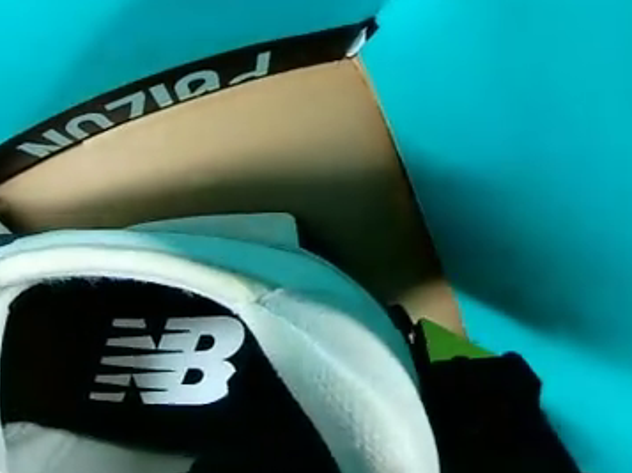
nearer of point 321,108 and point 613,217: point 613,217
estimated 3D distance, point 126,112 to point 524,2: 15 centimetres
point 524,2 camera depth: 6 centimetres
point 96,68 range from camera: 9 centimetres
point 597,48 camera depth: 5 centimetres
